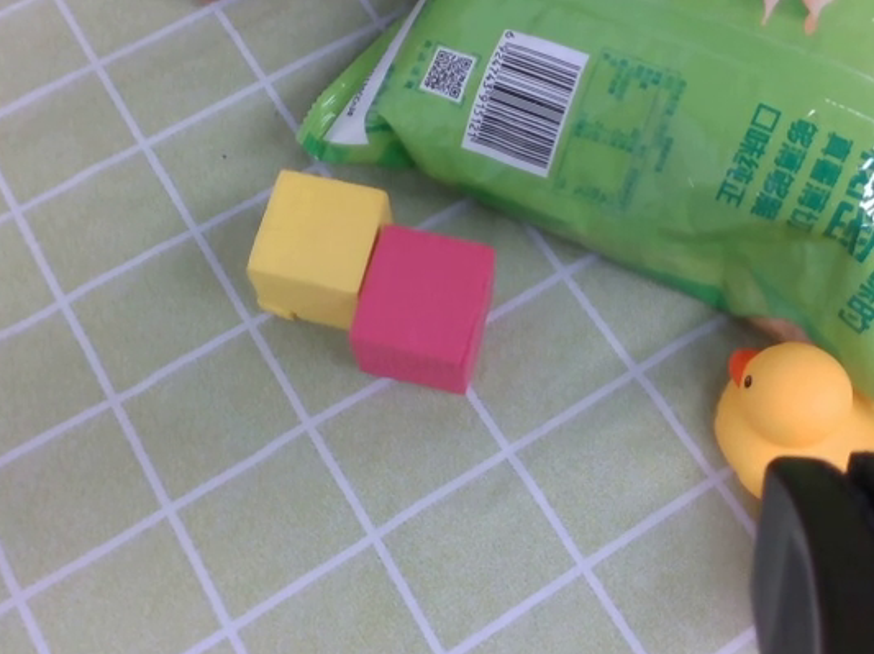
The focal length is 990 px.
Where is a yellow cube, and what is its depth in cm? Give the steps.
Position in the image: (322, 223)
Endpoints: (259, 228), (366, 265)
Size in pixels = sqrt((366 - 259)^2 + (265 - 228)^2) = 113 px
True size: about 3.6 cm
Distance from the camera = focal length * true size / size in pixels = 990 * 3.6 / 113 = 31.5 cm
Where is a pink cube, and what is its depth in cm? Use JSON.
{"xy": [415, 331], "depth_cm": 29.3}
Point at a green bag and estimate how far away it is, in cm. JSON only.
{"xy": [725, 105], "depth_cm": 28.8}
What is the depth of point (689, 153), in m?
0.292
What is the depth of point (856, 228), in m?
0.284
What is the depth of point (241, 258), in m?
0.345
